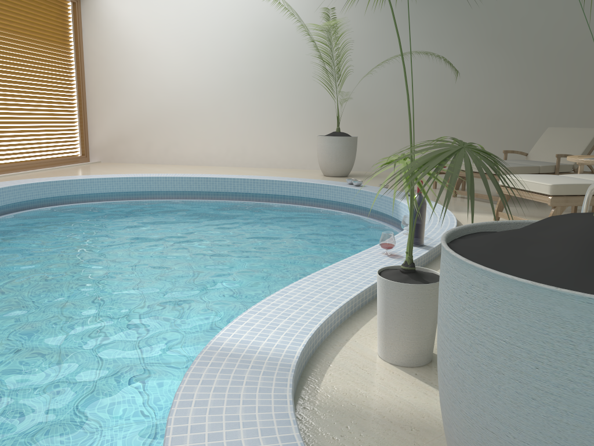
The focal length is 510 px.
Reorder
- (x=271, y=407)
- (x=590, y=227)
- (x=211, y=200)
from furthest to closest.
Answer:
(x=211, y=200), (x=271, y=407), (x=590, y=227)

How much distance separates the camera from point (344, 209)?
664 centimetres

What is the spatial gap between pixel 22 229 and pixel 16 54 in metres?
4.34

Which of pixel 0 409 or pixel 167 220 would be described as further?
pixel 167 220

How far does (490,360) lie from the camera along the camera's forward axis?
889mm

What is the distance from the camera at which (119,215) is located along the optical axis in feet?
19.8

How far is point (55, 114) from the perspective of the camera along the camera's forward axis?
921cm

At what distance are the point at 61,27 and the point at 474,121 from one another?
7.53 m

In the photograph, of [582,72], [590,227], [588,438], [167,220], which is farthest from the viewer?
[582,72]

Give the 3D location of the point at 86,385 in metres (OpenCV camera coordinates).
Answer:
(-0.91, 0.70, 2.23)

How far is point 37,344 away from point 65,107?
8.03 meters

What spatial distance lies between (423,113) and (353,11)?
2106 mm

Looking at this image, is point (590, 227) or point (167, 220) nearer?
point (590, 227)

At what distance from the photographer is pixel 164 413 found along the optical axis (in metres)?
2.03

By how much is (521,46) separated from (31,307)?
8314mm

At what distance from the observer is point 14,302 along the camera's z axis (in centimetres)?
319

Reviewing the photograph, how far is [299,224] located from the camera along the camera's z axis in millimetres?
5750

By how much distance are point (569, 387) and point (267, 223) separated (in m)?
5.02

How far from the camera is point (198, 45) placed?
927 centimetres

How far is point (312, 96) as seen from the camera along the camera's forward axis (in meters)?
9.15

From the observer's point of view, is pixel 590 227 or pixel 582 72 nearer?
pixel 590 227

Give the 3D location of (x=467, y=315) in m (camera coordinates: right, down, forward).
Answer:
(0.31, 0.17, 0.93)

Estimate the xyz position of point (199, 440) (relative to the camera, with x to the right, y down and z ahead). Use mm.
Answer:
(-248, 554, 1312)
